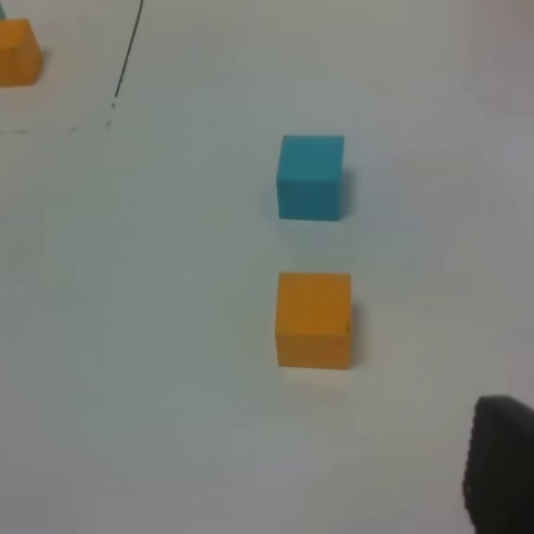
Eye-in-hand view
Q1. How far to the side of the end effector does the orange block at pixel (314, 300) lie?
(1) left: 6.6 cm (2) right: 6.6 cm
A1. (2) right: 6.6 cm

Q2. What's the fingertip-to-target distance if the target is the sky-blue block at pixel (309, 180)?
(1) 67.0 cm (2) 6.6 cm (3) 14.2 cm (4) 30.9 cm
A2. (4) 30.9 cm

